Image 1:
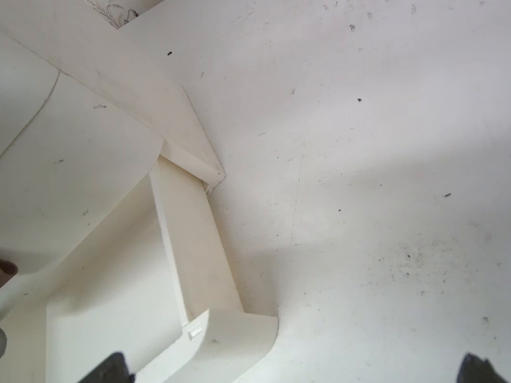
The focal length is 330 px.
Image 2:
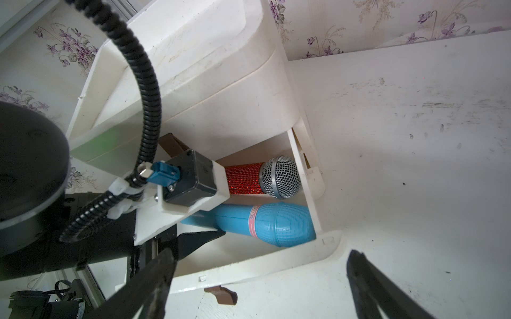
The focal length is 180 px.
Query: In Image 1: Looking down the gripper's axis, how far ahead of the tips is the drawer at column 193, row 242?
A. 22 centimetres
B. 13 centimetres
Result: B
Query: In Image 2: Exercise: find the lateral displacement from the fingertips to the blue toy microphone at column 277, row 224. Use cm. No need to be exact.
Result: right: 2 centimetres
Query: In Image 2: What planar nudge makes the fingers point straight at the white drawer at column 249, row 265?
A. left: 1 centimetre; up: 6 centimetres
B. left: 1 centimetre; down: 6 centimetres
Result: B
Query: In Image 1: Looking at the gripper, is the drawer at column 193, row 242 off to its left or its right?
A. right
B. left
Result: B
